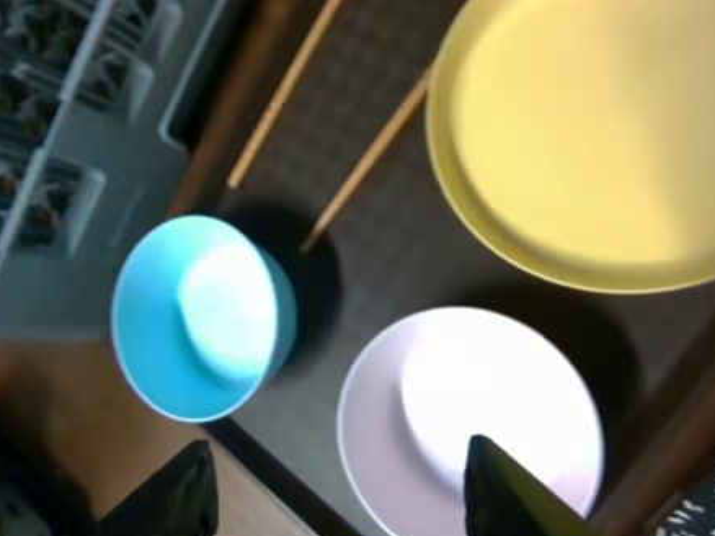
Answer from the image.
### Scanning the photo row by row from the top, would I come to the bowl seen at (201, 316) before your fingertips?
Yes

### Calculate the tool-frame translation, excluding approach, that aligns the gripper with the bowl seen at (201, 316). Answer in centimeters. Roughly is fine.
9 cm to the left; 9 cm down

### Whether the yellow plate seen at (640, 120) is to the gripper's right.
Yes

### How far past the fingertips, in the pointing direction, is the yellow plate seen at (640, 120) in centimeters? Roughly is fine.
20 cm

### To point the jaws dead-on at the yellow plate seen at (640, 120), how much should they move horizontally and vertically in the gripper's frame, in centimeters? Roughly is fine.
15 cm to the right; 4 cm up

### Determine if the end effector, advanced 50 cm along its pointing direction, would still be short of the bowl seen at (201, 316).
No

